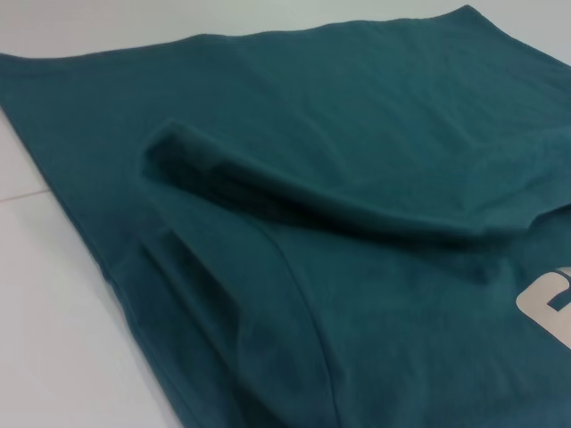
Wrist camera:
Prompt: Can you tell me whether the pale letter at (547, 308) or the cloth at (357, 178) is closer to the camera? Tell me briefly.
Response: That's the pale letter.

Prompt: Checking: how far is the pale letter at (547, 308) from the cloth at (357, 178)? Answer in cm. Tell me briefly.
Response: They're about 13.3 centimeters apart.

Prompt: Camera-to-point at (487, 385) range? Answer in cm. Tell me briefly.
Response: It's 22.7 centimeters away.

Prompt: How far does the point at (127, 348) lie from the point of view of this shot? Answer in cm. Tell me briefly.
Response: Estimated at 23.6 centimeters.

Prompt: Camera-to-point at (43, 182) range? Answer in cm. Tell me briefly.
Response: It's 31.2 centimeters away.

